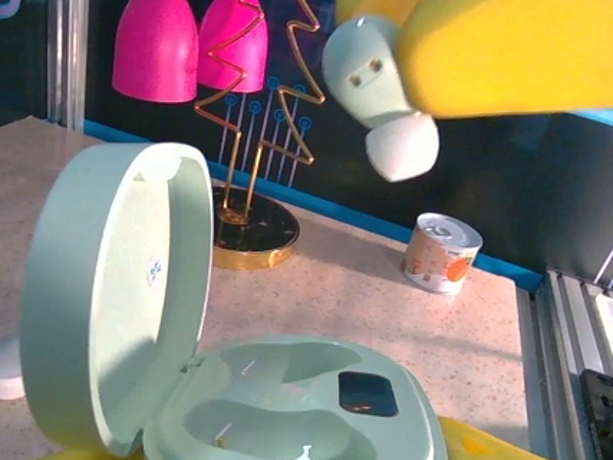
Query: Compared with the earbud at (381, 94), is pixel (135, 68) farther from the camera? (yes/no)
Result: Yes.
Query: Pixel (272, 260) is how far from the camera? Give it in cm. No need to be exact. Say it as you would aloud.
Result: Sixty centimetres.
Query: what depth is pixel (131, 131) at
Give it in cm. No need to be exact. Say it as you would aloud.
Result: Eighty-four centimetres.
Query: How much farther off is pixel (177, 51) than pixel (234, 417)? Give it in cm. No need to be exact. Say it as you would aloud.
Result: Forty-six centimetres.
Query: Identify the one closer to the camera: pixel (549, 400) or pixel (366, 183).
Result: Pixel (549, 400).
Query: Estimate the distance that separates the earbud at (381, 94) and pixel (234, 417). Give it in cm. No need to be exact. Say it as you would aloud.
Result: Five centimetres.
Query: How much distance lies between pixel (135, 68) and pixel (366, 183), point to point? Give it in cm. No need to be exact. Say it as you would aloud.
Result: Thirty-six centimetres.
